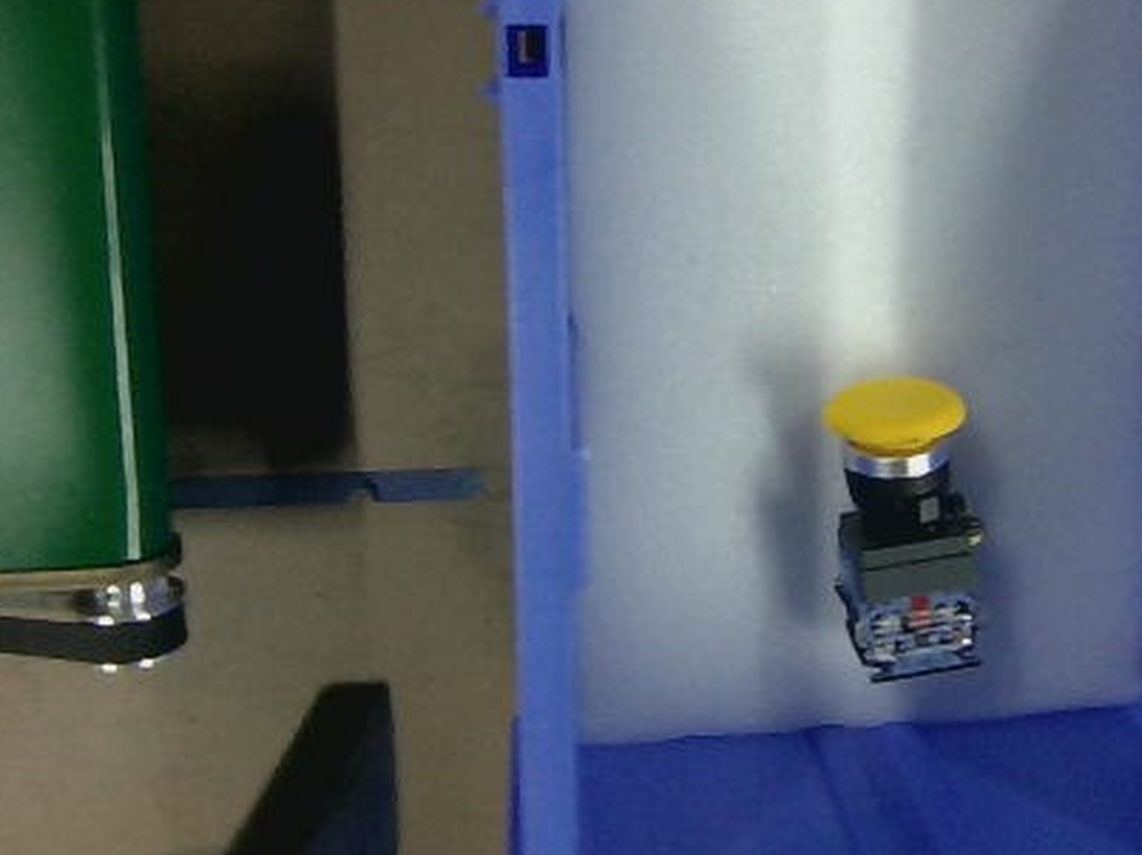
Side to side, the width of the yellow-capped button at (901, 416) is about 3.8 cm.
